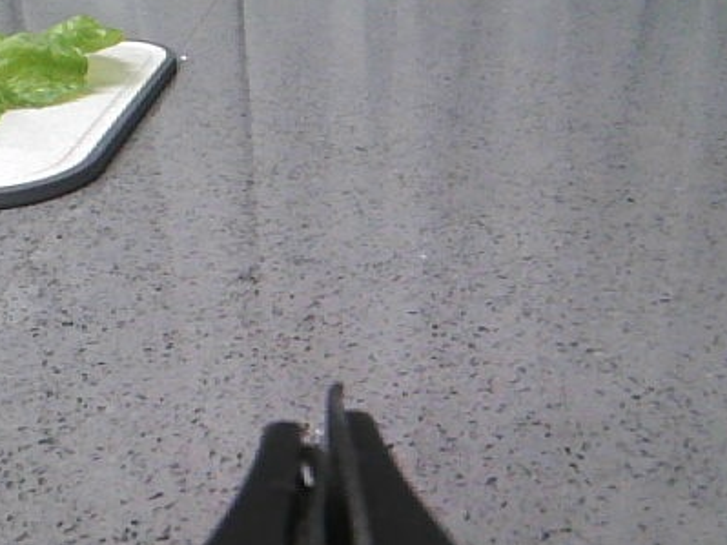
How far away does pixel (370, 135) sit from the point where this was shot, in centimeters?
44.5 centimeters

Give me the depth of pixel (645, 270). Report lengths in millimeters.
328 millimeters

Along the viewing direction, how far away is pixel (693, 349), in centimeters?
28.5 centimeters

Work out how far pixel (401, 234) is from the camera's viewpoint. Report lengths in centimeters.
35.1 centimeters

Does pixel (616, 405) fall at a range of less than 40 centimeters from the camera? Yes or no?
yes

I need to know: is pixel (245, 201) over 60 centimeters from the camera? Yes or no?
no

